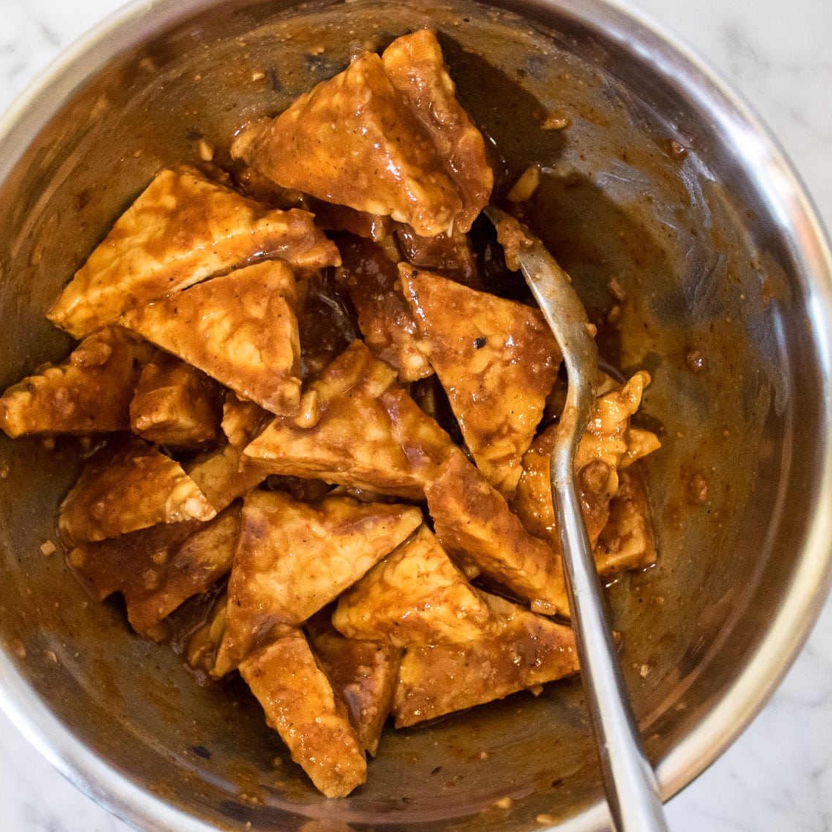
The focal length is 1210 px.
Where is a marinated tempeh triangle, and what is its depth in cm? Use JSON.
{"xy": [183, 247], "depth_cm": 30.4}
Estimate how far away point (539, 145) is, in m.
0.325
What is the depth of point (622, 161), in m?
0.316
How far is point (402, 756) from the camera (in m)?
0.324
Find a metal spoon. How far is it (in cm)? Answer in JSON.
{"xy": [588, 605], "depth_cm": 28.4}
